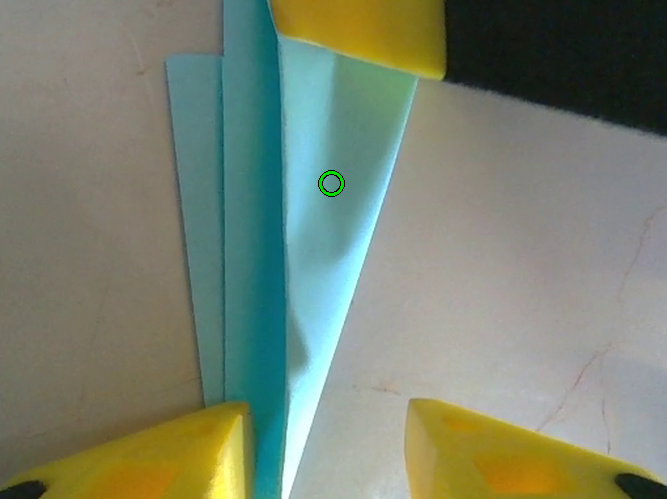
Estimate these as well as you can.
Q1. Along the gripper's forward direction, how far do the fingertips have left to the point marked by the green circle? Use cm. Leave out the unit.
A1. 2.6

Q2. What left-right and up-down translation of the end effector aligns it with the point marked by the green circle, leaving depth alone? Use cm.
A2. right 0.1, up 3.7

